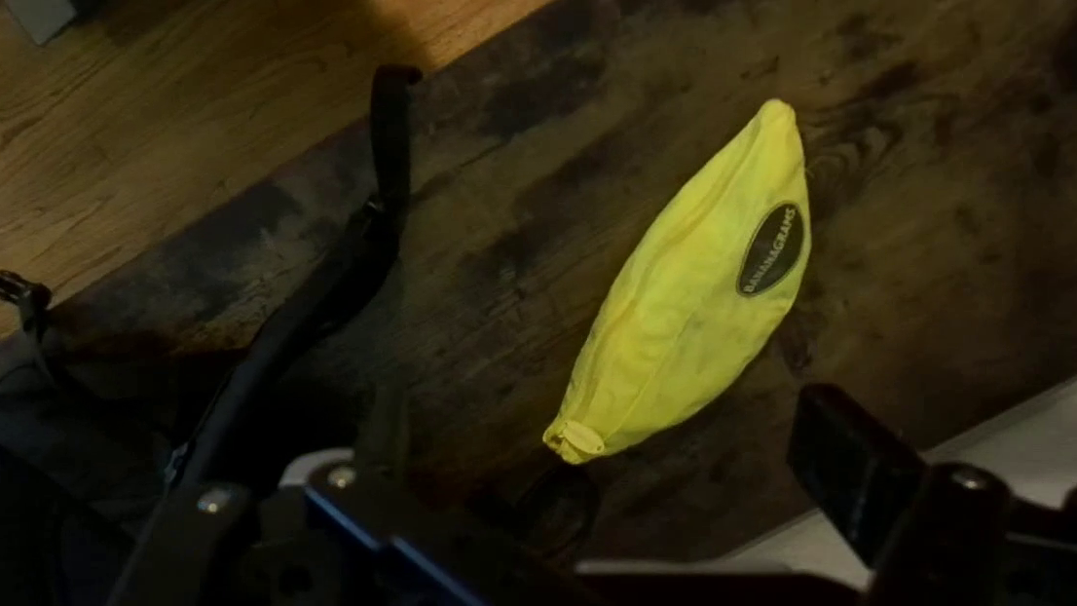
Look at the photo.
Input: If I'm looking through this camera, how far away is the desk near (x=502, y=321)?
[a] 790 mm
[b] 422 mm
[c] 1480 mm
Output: b
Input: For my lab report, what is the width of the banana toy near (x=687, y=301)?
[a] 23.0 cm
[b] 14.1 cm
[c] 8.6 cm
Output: c
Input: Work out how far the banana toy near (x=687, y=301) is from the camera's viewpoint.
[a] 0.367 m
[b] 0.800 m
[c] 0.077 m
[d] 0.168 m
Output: a
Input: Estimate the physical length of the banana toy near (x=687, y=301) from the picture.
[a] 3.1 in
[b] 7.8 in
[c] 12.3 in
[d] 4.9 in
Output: b
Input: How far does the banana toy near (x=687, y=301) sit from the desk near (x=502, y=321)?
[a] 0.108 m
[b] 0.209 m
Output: a
